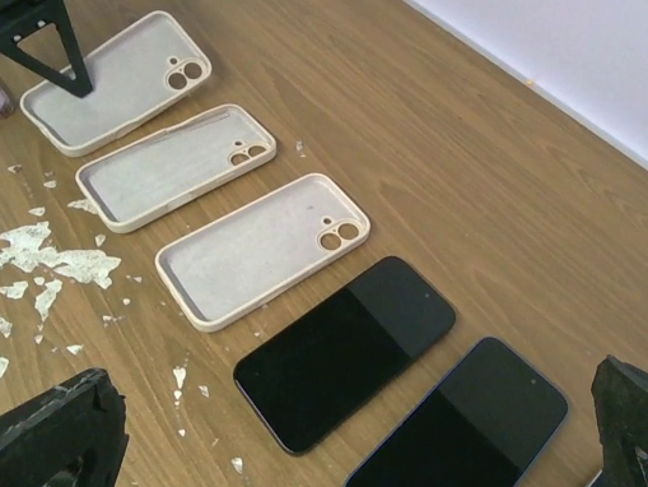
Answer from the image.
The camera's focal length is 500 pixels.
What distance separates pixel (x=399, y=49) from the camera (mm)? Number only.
539
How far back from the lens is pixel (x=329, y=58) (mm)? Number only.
521
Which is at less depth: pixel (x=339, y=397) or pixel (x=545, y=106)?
pixel (x=339, y=397)
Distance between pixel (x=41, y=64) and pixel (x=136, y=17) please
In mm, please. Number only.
165
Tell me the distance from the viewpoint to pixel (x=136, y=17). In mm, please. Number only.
540
